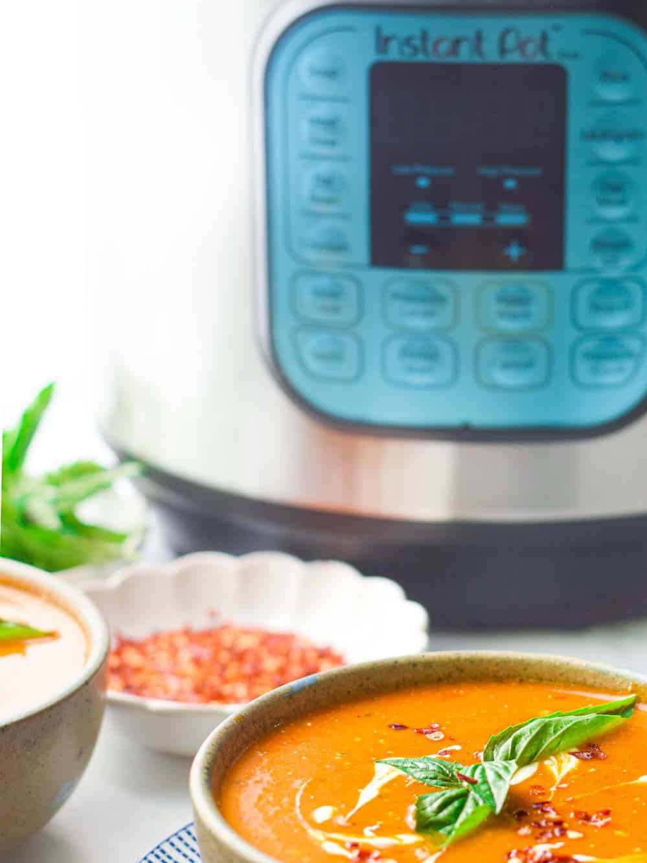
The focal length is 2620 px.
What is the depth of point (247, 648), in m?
0.86
